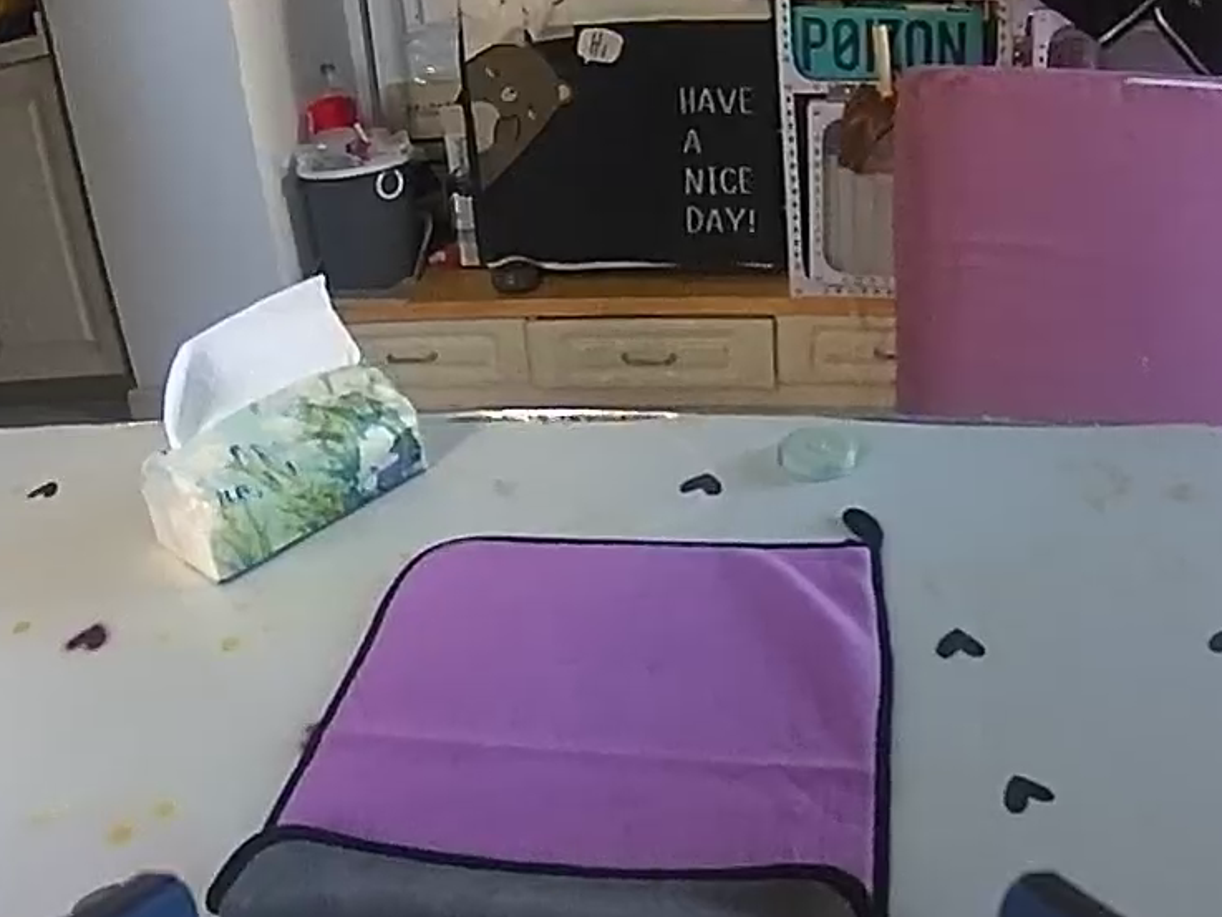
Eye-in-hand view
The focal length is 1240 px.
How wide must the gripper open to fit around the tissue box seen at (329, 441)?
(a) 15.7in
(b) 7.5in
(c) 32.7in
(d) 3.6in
(d)
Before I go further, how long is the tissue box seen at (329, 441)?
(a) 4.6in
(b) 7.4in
(b)
